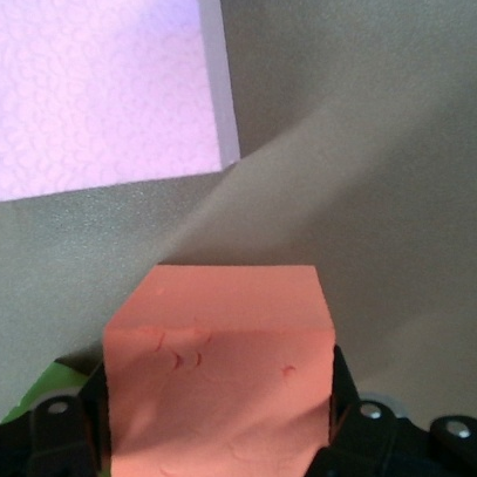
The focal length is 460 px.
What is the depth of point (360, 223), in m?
0.17
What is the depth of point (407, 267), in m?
0.17
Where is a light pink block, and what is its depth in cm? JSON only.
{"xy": [86, 31], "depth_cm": 10.5}
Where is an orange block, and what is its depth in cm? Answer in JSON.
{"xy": [219, 351], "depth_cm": 12.0}
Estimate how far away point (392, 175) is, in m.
0.17
